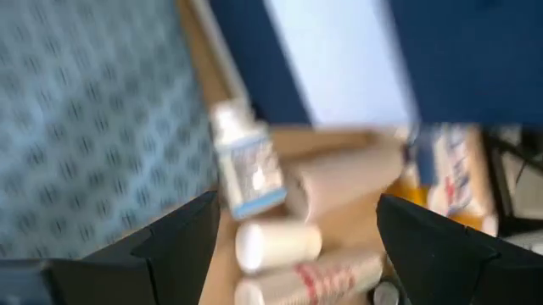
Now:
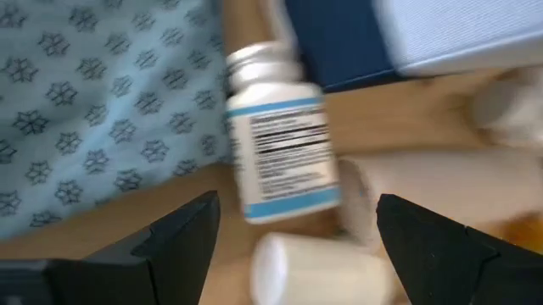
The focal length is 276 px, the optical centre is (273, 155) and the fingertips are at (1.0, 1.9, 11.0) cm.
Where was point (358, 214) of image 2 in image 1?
[297, 200]
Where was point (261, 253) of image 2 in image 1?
[242, 236]
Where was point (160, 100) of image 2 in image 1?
[177, 150]
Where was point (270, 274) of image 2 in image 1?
[251, 248]
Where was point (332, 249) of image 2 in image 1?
[287, 226]
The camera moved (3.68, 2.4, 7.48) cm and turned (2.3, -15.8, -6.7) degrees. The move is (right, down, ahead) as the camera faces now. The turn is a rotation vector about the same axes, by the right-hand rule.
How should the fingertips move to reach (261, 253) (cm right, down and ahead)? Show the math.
Same point in image 1: (242, 236)
Lens distortion: small
Corrected for the turn = (242, 236) rotated by (-2.3, 15.8, 6.7) degrees = (308, 249)
Parallax in x = 308 - 261 = 47 px
Pixels from centre = 308 - 273 = 35 px
Depth = (focal length × move right - pixels from centre × move ahead) / parallax = (276 × 3.68 - 35 × 7.48) / 47 = (1015.68 - 261.8) / 47 = 753.88 / 47 = 16.0 cm
Right of the camera = (x - centre x) × depth / focal length = (261 - 273) × 16.0 / 276 = -0.7 cm
Down from the camera = (y - centre y) × depth / focal length = (253 - 155) × 16.0 / 276 = 5.7 cm
Offset = (right, down, depth) - fingertips = (-0.7, 5.7, 16.0) - (1.0, 1.9, 11.0) = (-1.7, 3.8, 5.0) cm
Between the fingers? no
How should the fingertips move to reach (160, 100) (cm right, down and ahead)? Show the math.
Same point in image 1: (177, 150)
Lens distortion: small
Corrected for the turn = (177, 150) rotated by (-2.3, 15.8, 6.7) degrees = (257, 155)
Parallax in x = 257 - 160 = 97 px
Pixels from centre = 257 - 273 = -16 px
Depth = (focal length × move right - pixels from centre × move ahead) / parallax = (276 × 3.68 - (-16) × 7.48) / 97 = (1015.68 - (-119.68)) / 97 = 1135.36 / 97 = 11.7 cm
Right of the camera = (x - centre x) × depth / focal length = (160 - 273) × 11.7 / 276 = -4.8 cm
Down from the camera = (y - centre y) × depth / focal length = (100 - 155) × 11.7 / 276 = -2.3 cm
Offset = (right, down, depth) - fingertips = (-4.8, -2.3, 11.7) - (1.0, 1.9, 11.0) = (-5.8, -4.2, 0.7) cm
Between the fingers? no
